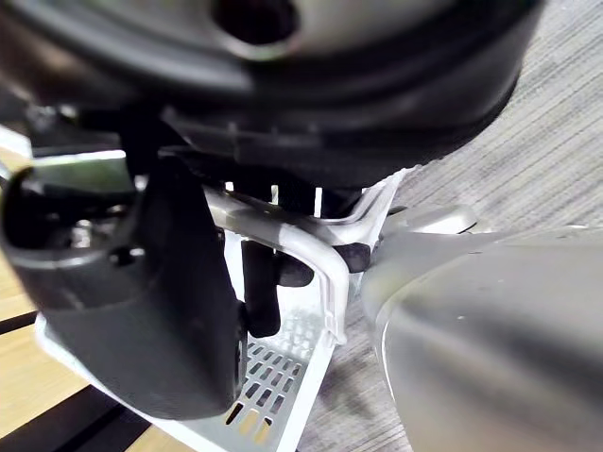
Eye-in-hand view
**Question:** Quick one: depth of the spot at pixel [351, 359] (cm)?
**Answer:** The depth is 69.4 cm.

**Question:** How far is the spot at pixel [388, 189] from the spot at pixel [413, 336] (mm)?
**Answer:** 51 mm or so.

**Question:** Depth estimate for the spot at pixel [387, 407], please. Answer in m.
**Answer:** Somewhere near 0.685 m.

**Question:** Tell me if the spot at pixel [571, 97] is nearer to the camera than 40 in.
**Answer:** yes

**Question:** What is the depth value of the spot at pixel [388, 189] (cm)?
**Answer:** The spot at pixel [388, 189] sits about 10.5 cm away.

